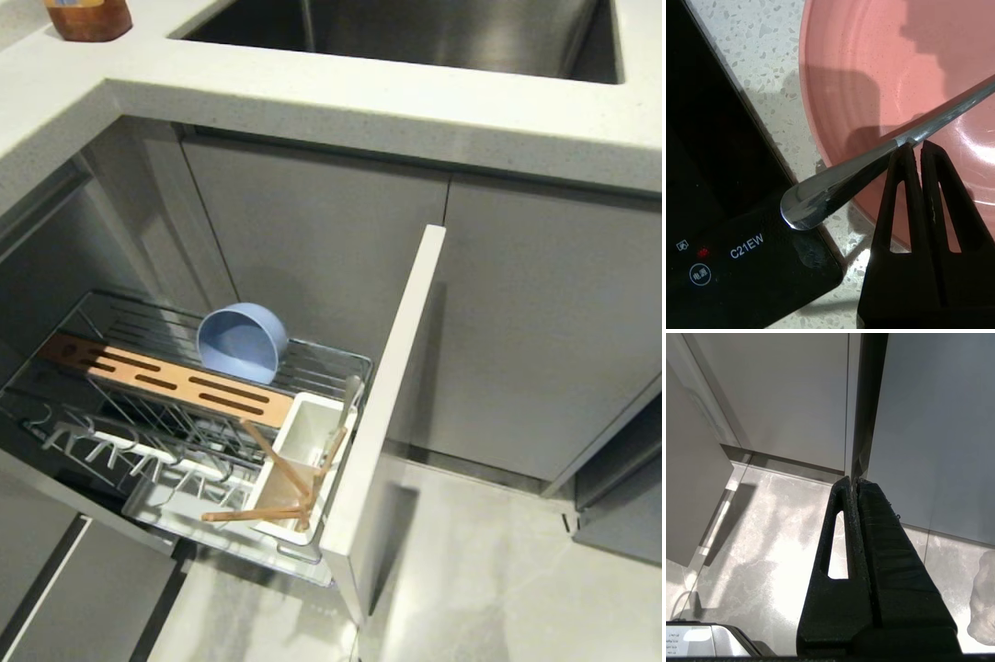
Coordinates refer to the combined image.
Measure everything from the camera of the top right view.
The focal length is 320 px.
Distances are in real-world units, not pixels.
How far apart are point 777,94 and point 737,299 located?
0.369ft

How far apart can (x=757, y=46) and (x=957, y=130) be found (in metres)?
0.12

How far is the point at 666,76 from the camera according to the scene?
0.635 feet

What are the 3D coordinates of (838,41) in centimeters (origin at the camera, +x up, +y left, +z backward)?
(5.8, -0.4, -15.6)

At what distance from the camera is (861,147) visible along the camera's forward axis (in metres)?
0.16

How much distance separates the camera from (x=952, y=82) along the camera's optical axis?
0.15m

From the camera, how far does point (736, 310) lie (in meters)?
0.18

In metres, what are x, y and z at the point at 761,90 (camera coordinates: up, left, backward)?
(0.040, 0.037, -0.186)

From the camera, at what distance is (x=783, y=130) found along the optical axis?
0.18 meters

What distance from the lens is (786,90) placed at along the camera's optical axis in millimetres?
183

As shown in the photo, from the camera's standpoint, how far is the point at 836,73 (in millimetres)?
158

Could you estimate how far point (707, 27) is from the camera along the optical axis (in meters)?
0.19

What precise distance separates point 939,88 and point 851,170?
0.06 m
